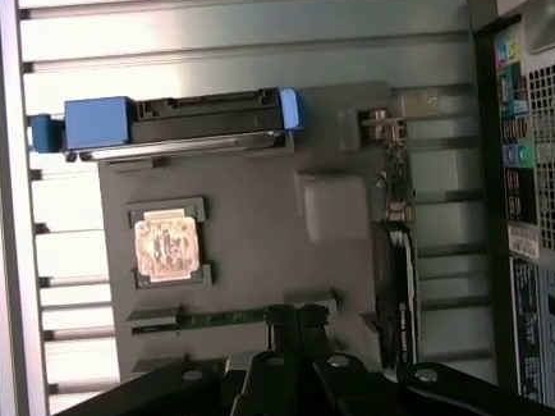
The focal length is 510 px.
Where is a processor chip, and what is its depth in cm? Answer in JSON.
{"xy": [168, 256], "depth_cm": 35.0}
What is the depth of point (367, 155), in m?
0.366
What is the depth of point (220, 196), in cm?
36.4
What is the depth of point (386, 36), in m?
0.374
